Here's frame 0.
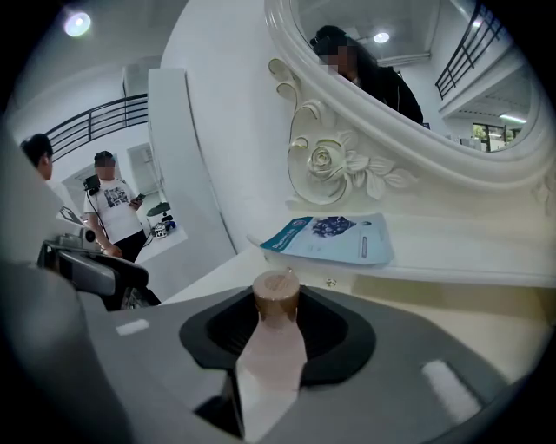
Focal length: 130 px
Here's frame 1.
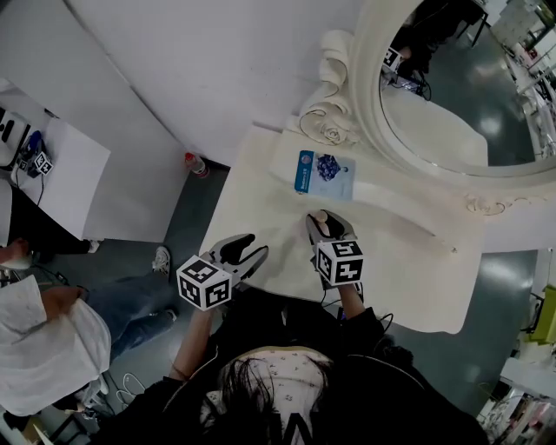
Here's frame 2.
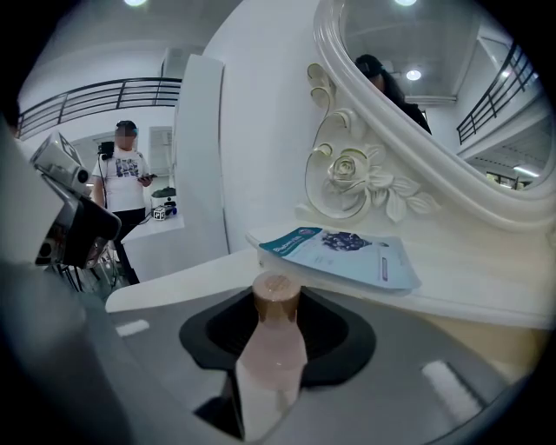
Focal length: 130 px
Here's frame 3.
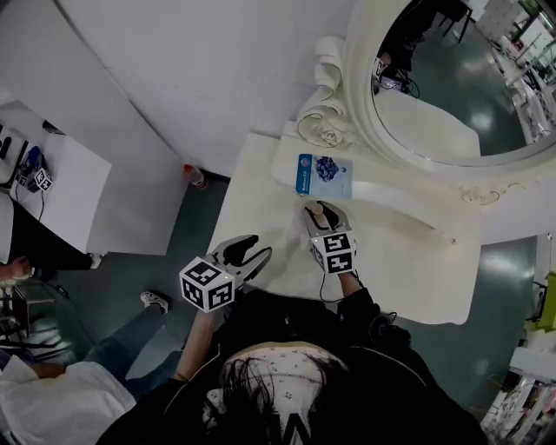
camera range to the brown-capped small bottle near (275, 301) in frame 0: 3.1 inches
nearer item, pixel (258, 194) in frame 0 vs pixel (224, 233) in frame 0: pixel (258, 194) in frame 0
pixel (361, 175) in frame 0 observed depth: 6.9 inches
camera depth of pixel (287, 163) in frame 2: 13.4 inches
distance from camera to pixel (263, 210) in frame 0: 18.4 inches
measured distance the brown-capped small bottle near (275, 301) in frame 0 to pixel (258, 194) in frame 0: 16.0 inches
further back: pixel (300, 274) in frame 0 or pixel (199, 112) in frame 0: pixel (199, 112) in frame 0
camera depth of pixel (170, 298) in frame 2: 6.6 inches
